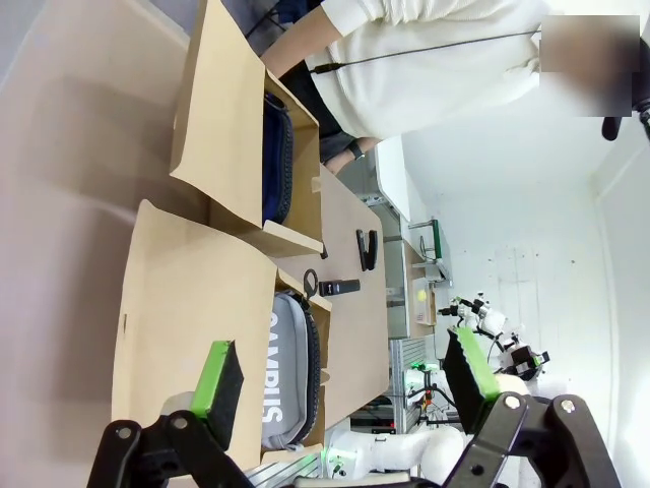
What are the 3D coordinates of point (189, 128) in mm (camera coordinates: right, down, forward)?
(-105, -94, 263)

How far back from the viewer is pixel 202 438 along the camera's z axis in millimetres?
86

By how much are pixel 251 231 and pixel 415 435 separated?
835 mm

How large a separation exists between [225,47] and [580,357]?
362.4 centimetres

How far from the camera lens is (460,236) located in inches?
140.36

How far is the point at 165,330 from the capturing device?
0.296 metres

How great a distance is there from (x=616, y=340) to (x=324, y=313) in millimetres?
3440

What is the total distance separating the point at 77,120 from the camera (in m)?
0.300

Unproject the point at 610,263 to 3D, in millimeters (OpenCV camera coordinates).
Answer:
(2746, 139, 2786)

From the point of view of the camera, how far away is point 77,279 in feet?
0.961

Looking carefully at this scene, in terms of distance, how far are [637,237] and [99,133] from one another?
141.76 inches

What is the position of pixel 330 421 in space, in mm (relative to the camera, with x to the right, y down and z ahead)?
(12, 371, 738)

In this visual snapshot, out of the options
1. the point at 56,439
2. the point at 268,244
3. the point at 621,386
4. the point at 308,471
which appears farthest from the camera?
the point at 621,386

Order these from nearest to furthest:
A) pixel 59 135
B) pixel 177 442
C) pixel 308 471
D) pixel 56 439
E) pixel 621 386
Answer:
pixel 177 442
pixel 56 439
pixel 59 135
pixel 308 471
pixel 621 386

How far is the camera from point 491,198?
3.511 m

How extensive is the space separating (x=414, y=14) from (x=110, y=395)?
0.790 metres

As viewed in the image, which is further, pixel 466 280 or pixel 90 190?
pixel 466 280

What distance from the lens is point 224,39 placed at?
33.3 cm

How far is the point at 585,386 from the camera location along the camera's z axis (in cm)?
261.4

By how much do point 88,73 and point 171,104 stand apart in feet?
0.432

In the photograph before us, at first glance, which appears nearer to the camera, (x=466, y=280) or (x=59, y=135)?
(x=59, y=135)

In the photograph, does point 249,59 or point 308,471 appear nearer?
point 249,59

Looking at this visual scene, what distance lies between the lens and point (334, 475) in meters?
0.948
